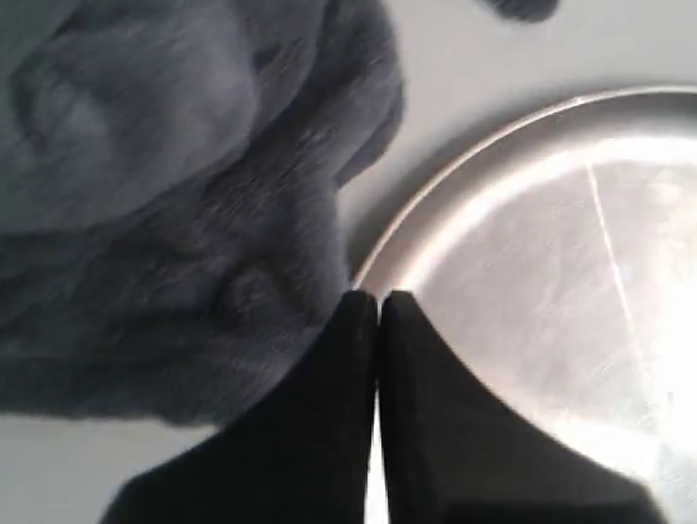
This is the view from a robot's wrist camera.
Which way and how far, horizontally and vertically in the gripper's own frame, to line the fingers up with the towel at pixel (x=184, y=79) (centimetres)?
The gripper should go 5 cm left and 5 cm up.
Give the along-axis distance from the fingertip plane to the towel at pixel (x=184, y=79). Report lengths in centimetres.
About 6 cm, forward only.
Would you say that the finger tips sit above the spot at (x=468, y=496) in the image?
Yes.
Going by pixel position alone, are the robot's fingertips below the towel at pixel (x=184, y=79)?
Yes.
